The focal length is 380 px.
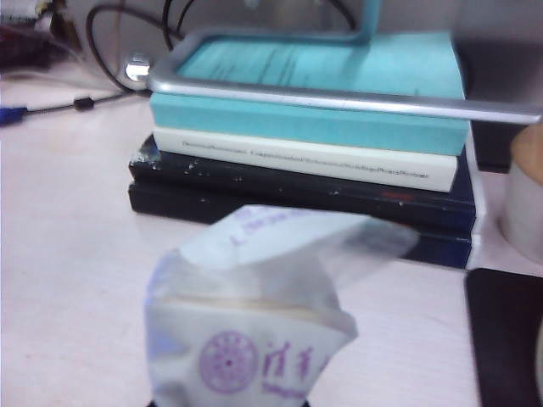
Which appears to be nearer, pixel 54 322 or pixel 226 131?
pixel 54 322

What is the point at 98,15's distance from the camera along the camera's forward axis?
53.4 centimetres

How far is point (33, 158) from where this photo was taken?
434mm

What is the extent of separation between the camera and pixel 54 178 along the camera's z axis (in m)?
0.405

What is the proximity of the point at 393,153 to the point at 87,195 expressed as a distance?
29.0cm

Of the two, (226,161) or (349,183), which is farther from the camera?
(226,161)

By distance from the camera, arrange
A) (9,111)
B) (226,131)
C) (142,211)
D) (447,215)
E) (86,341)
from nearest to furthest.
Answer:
(86,341), (447,215), (226,131), (142,211), (9,111)

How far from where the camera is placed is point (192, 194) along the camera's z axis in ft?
1.087

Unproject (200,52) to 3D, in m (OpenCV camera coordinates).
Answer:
(-0.076, -0.152, 0.391)

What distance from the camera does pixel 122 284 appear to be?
299 mm

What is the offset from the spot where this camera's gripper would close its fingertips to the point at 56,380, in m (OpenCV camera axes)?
(-0.130, 0.075, 0.148)

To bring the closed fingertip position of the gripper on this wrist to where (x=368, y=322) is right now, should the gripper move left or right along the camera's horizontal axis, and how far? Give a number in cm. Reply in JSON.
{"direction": "right", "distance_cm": 7.3}

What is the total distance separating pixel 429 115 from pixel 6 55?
61.2cm

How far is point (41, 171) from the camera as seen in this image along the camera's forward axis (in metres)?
0.414

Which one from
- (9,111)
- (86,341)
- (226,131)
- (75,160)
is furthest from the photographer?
(9,111)

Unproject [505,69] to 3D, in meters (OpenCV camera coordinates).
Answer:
(0.276, -0.159, 0.467)

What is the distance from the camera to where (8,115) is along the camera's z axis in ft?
1.582

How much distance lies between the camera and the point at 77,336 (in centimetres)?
26.7

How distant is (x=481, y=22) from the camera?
0.440 metres

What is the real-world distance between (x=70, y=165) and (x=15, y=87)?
0.260 metres

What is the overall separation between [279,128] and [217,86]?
0.214 feet

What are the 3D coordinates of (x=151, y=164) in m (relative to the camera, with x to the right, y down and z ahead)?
(-0.109, -0.033, 0.337)

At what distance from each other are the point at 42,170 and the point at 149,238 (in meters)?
0.176

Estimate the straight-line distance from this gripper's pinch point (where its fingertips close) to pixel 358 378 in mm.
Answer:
172

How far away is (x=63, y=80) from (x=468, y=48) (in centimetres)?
55.9

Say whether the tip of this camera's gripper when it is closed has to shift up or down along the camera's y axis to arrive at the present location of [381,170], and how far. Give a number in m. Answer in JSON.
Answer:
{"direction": "up", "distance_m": 0.062}
